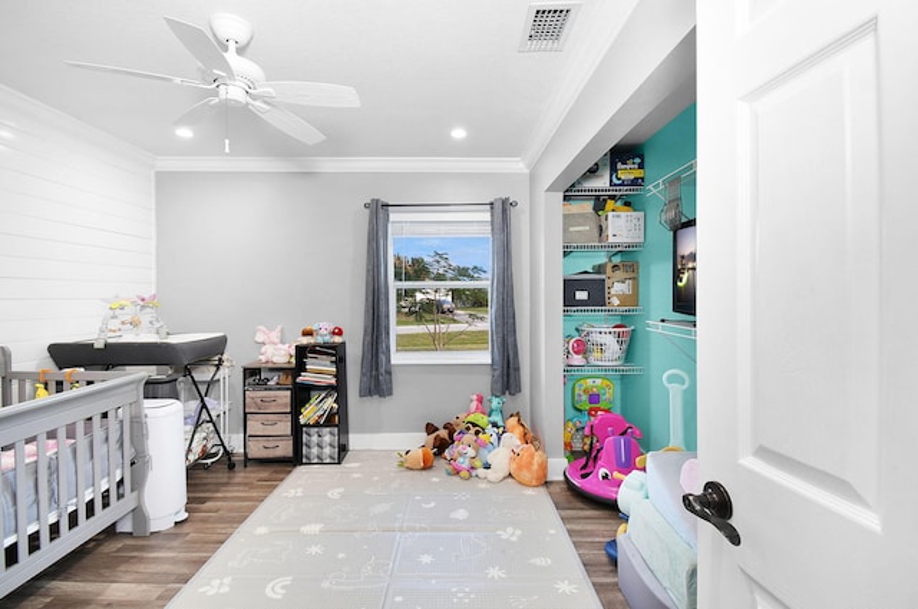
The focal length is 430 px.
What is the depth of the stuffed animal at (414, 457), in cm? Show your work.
Endpoints: (399, 460), (434, 457)
Physical size ~ 26.7 cm
Size in pixels = sqrt((434 - 399)**2 + (460 - 457)**2) = 35 px
Depth = focal length * physical size / size in pixels = 430 * 26.7 / 35 = 328.0 cm
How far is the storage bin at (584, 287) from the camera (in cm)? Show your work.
Endpoints: (563, 289), (606, 289)
Physical size ~ 33.2 cm
Size in pixels = 606 - 563 = 43 px
Depth = focal length * physical size / size in pixels = 430 * 33.2 / 43 = 332.0 cm
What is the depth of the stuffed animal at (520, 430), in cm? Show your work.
Endpoints: (510, 413), (529, 443)
Physical size ~ 27.7 cm
Size in pixels = sqrt((529 - 510)**2 + (443 - 413)**2) = 36 px
Depth = focal length * physical size / size in pixels = 430 * 27.7 / 36 = 330.9 cm
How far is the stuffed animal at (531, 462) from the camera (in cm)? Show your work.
Endpoints: (529, 443), (529, 487)
Physical size ~ 30.5 cm
Size in pixels = 487 - 443 = 44 px
Depth = focal length * physical size / size in pixels = 430 * 30.5 / 44 = 298.1 cm
